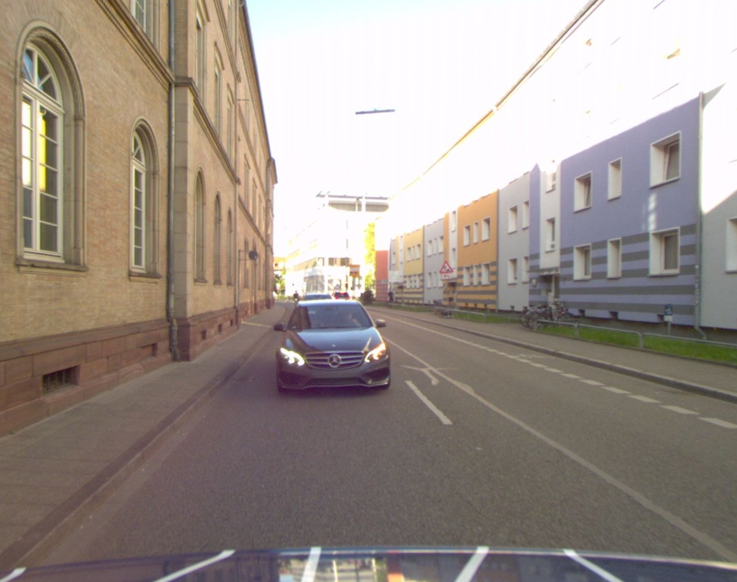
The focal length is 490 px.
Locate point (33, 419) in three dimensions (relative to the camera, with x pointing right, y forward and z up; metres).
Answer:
(-3.72, 5.04, -1.42)

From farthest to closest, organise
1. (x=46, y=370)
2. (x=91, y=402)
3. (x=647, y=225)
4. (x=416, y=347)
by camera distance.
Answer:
(x=647, y=225) > (x=416, y=347) > (x=91, y=402) > (x=46, y=370)

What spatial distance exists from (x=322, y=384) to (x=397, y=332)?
1269 centimetres

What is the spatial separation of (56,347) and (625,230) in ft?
57.2

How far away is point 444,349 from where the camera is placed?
14.8 meters

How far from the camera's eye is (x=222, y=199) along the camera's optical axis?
15639 mm

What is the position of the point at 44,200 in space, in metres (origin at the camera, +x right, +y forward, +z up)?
(-4.33, 6.12, 1.20)

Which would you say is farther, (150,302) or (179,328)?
(179,328)

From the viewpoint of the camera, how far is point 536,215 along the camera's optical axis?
24.7 m

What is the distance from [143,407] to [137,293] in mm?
2582

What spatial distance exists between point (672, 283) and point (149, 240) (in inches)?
567

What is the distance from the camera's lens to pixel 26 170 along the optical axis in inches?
217

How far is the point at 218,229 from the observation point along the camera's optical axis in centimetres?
1538

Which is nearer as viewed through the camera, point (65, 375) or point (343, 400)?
point (65, 375)

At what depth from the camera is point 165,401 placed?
7.04 metres

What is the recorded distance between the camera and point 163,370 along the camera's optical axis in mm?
9304

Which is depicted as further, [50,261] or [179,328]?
[179,328]

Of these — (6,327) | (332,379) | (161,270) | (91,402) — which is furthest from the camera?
(161,270)

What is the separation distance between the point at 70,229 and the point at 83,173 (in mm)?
835

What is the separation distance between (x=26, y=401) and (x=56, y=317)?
113 centimetres

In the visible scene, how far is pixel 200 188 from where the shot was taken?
40.6ft

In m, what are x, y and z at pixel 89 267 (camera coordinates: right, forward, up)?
(-3.98, 6.57, 0.34)

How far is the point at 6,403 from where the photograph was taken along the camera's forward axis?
15.3 feet
